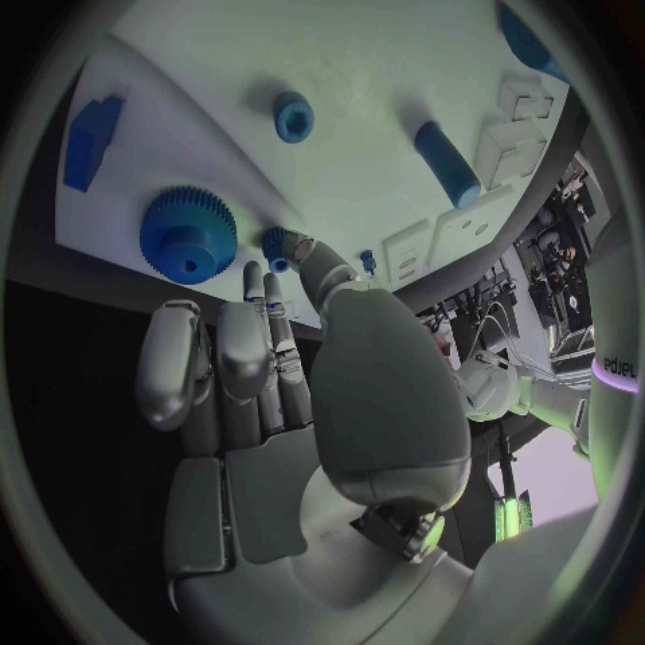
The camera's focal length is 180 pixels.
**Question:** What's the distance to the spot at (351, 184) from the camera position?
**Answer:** 94 mm

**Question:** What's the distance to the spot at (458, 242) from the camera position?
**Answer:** 199 mm

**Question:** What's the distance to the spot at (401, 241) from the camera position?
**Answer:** 165 mm

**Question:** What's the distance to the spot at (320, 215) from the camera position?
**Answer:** 111 mm

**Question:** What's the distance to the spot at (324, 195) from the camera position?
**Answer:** 97 mm

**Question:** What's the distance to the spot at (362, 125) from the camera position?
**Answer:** 62 mm

